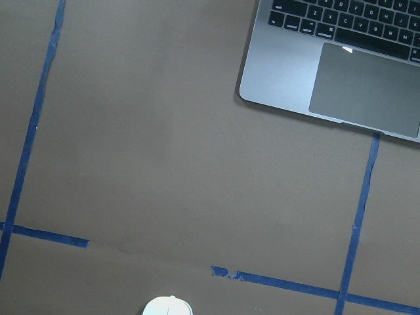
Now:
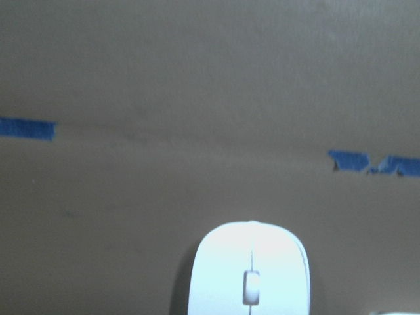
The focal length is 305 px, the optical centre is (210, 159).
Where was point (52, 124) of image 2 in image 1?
[87, 240]
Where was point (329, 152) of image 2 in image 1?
[211, 266]
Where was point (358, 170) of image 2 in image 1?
[223, 276]
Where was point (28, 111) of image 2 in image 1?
[77, 233]
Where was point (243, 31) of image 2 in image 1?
[178, 209]
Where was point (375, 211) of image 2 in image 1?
[229, 295]
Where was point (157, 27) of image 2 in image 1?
[141, 203]
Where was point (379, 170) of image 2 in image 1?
[232, 277]
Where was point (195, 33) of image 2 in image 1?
[157, 207]
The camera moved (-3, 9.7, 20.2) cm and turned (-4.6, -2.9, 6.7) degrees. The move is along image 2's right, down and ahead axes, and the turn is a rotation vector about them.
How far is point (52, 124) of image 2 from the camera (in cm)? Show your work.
Match in image 1: (87, 240)
Lens distortion: small
With the camera's turn undone = (87, 240) rotated by (4.6, 2.9, -6.7) degrees = (115, 225)
Disparity in y = 225 - 124 = 101 px
Pixels from centre = 225 - 159 = 66 px
Depth = (focal length * move down - pixels from centre * move ahead) / disparity = (305 * 9.7 - 66 * 20.2) / 101 = (2958.5 - 1333.2) / 101 = 1625.3 / 101 = 16.1 cm
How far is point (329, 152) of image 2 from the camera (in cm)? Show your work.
Match in image 1: (211, 266)
Lens distortion: small
With the camera's turn undone = (211, 266) rotated by (4.6, 2.9, -6.7) degrees = (237, 238)
Disparity in x = 237 - 329 = -92 px
Pixels from centre = 237 - 210 = 27 px
Depth = (focal length * move right - pixels from centre * move ahead) / disparity = (305 * (-3) - 27 * 20.2) / (-92) = (-915 - 545.4) / (-92) = -1460.4 / (-92) = 15.9 cm
